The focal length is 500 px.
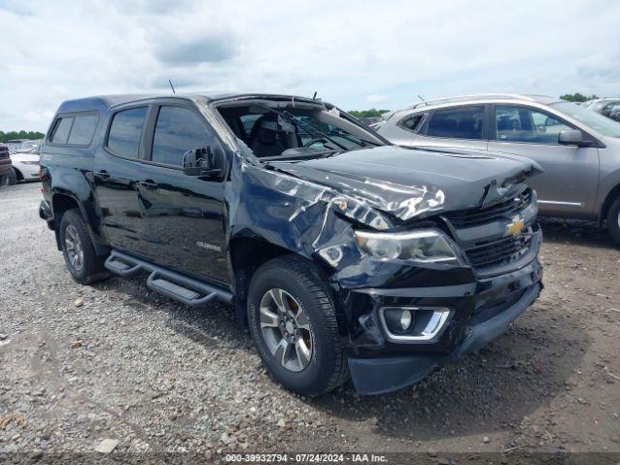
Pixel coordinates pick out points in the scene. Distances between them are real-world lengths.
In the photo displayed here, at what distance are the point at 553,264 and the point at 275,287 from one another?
3.55 m

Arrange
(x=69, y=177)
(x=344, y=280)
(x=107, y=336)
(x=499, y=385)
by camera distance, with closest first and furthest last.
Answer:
(x=344, y=280), (x=499, y=385), (x=107, y=336), (x=69, y=177)

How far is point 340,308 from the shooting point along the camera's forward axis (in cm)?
260

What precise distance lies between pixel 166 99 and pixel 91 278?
237cm

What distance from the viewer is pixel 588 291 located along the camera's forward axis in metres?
4.43

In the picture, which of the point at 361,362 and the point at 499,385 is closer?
the point at 361,362

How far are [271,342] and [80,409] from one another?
1.24m

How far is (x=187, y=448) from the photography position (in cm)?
267

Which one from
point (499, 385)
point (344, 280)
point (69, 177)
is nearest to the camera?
point (344, 280)

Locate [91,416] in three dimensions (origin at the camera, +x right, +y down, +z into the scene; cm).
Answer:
(-131, 111, 300)

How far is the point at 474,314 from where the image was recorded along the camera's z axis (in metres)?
2.65

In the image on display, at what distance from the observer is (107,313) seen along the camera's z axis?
4.59 meters

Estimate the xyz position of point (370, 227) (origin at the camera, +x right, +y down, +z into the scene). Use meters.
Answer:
(0.31, -0.02, 2.54)

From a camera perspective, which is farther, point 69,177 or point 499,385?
point 69,177

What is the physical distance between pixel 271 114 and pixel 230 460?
2.58 meters

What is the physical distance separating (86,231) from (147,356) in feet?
6.94

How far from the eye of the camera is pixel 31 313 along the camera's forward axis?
4688 millimetres

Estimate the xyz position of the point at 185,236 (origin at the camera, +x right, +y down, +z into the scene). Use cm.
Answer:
(-95, 3, 379)

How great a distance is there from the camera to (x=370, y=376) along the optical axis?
8.46ft

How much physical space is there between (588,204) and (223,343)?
4.47m

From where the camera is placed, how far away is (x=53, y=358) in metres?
3.76

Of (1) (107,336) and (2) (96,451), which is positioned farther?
(1) (107,336)

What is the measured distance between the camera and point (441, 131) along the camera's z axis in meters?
6.85
